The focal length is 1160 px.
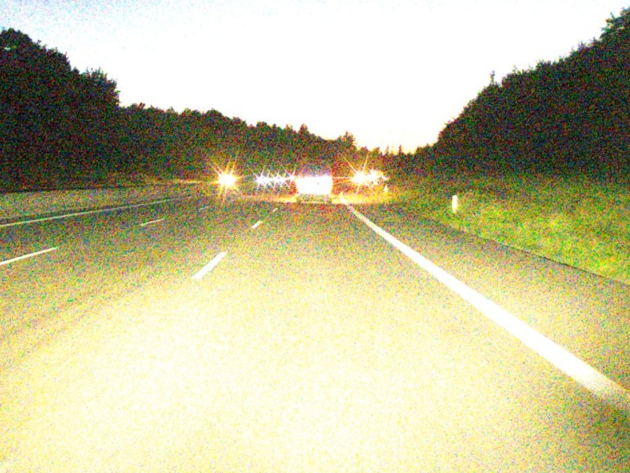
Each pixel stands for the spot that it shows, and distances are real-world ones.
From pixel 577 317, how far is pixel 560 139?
1796 inches

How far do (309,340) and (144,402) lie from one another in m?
3.48

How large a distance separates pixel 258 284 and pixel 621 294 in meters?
5.05

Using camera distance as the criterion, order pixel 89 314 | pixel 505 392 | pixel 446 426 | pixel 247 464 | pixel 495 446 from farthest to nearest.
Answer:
1. pixel 89 314
2. pixel 505 392
3. pixel 446 426
4. pixel 495 446
5. pixel 247 464

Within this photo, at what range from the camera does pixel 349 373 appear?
9271 mm

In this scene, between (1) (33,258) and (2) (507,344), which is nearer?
(2) (507,344)

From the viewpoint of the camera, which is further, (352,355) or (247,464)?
(352,355)

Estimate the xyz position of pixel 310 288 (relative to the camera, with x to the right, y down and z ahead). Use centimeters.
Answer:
(-7, 68, 1620)

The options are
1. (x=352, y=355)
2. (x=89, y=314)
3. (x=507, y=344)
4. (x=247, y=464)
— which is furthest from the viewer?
(x=89, y=314)

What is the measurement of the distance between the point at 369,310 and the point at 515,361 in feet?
12.3

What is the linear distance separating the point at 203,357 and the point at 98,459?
11.3 ft

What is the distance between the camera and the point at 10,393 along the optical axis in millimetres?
8091

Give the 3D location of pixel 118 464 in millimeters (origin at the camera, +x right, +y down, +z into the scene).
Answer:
(-1033, 1136, 6176)

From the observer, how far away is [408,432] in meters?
7.09

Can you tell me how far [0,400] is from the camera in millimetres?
7883

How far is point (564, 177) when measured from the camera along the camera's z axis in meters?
41.8

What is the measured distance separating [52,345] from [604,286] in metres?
9.51

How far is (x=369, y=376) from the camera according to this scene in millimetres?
9064

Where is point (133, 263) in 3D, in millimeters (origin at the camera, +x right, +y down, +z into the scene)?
(-3107, 435, 19964)

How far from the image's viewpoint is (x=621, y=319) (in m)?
13.2

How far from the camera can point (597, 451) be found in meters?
6.64

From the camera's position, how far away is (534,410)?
25.7 feet

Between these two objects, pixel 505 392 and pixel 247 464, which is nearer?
pixel 247 464
